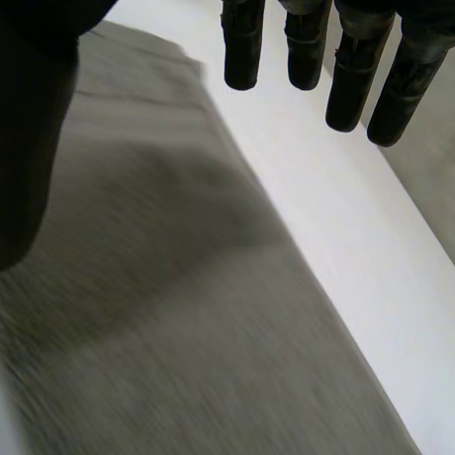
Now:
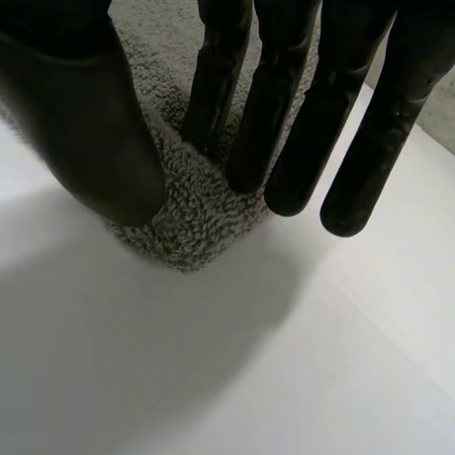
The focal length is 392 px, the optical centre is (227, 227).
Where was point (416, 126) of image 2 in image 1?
out of view
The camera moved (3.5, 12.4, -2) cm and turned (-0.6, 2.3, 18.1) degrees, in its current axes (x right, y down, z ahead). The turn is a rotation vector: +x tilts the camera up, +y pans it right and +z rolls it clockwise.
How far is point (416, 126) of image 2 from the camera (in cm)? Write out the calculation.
Match in image 1: out of view, so can't triangulate
Depth ~ 61.3 cm
